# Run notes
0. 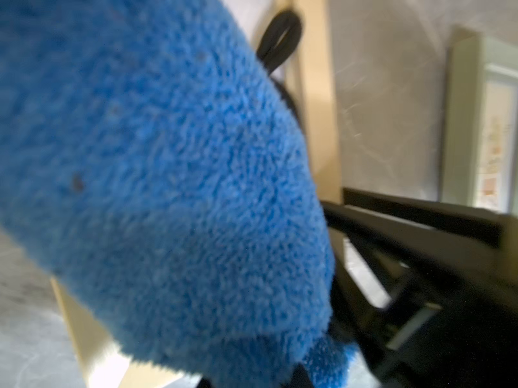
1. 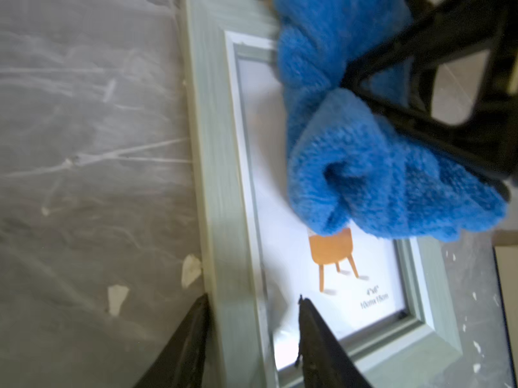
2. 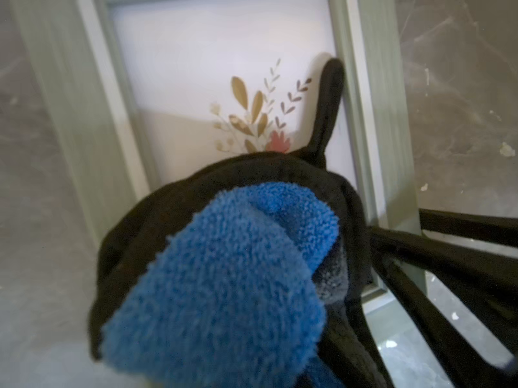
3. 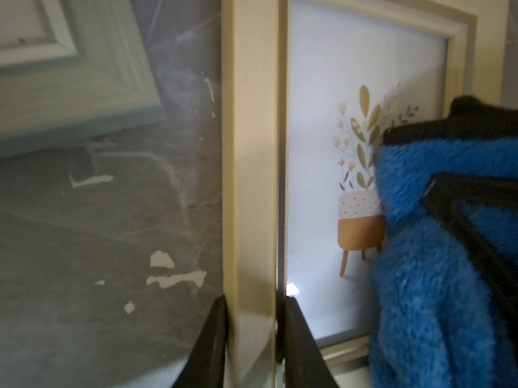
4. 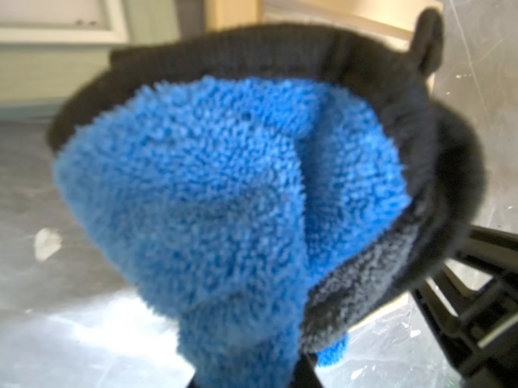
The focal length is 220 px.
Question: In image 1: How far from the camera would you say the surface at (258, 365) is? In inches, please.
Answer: 3.7

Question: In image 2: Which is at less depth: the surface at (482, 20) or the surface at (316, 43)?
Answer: surface at (316, 43)

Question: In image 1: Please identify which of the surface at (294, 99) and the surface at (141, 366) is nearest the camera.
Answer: surface at (141, 366)

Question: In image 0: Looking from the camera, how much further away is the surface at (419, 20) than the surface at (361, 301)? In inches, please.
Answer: 2.7

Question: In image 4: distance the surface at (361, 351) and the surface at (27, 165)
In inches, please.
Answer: 9.9

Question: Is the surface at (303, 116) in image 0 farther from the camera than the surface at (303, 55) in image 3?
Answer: Yes.

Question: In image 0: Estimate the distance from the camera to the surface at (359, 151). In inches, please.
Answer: 6.6

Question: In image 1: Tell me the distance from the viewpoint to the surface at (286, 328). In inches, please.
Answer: 4.2

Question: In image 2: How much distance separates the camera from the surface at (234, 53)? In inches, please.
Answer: 3.8

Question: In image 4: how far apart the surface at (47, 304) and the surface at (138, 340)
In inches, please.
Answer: 1.7

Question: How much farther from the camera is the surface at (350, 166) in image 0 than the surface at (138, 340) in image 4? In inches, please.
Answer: 2.2

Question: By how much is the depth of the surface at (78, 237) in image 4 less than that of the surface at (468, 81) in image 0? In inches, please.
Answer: 4.1

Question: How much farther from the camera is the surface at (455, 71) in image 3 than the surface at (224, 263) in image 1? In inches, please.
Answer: 1.3

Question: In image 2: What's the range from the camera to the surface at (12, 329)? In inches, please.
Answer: 3.5

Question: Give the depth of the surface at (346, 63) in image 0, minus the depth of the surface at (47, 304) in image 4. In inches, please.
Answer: 2.4

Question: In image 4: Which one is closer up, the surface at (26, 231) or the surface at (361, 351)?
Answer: surface at (26, 231)

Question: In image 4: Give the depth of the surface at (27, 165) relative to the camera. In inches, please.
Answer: 3.1

